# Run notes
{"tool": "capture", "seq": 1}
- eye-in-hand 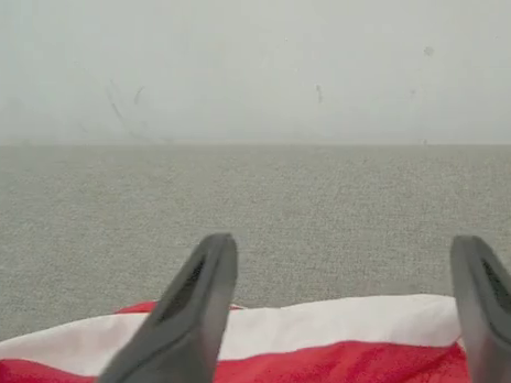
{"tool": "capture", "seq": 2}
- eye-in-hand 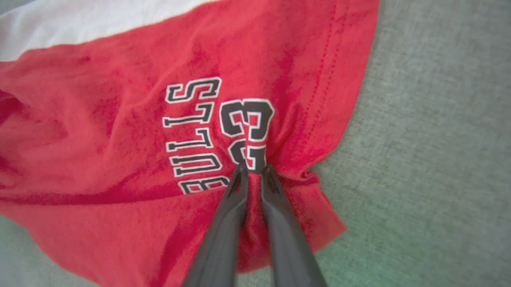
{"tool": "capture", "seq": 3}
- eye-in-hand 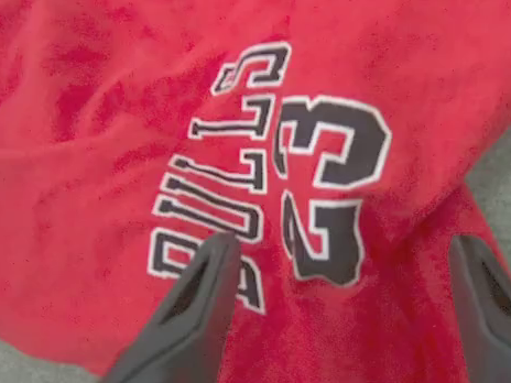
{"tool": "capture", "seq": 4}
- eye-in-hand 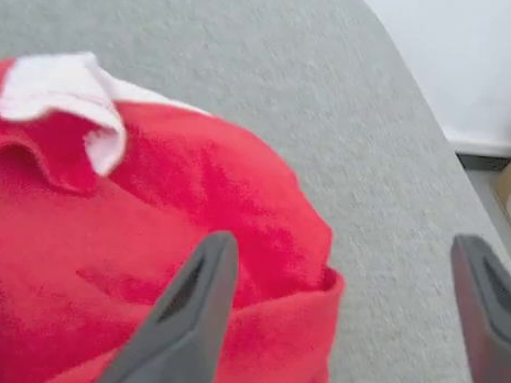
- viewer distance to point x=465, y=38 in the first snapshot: 529 mm
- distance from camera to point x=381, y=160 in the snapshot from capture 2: 81 mm
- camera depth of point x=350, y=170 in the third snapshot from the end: 82 mm
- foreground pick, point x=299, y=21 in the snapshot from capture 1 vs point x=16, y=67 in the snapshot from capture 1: Point x=299, y=21 in the snapshot from capture 1
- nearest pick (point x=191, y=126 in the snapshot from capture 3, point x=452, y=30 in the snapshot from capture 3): Point x=452, y=30 in the snapshot from capture 3
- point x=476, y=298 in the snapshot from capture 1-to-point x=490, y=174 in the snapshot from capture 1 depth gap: 314 mm
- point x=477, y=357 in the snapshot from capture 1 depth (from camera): 85 mm
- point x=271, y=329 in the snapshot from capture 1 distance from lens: 260 mm
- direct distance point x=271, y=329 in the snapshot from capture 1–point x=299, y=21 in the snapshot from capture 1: 398 mm
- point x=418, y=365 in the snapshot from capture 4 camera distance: 221 mm
